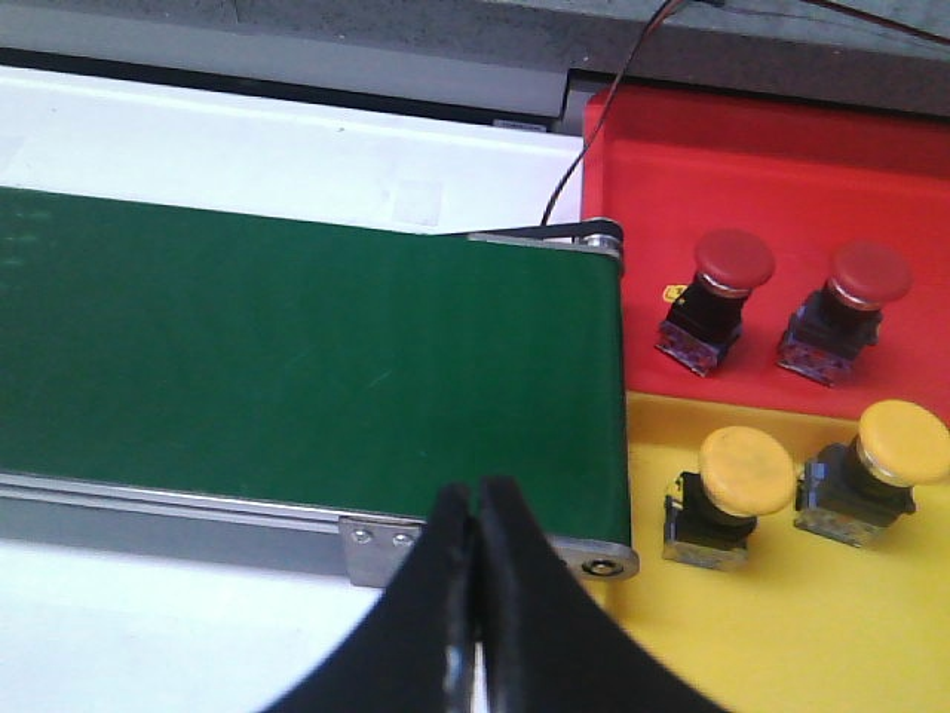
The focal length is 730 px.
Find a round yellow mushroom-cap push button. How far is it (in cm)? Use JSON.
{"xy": [747, 471], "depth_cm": 28.7}
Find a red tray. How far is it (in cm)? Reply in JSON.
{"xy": [685, 162], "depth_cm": 51.8}
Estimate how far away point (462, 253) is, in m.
0.357
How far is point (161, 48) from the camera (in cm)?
52.1
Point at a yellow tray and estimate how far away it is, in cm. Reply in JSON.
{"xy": [826, 624], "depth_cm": 32.9}
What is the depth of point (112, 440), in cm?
28.7
